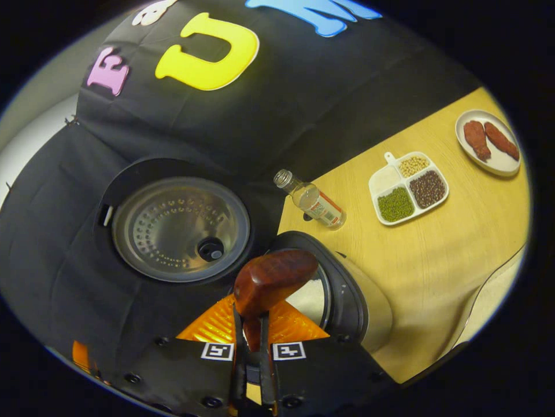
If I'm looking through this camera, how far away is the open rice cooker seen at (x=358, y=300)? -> 137 mm
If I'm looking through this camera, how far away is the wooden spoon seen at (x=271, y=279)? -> 70 mm
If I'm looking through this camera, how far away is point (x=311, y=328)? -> 83 mm
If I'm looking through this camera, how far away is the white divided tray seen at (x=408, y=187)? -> 317 mm
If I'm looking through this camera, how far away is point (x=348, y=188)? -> 501 mm
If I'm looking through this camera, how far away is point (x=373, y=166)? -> 466 mm
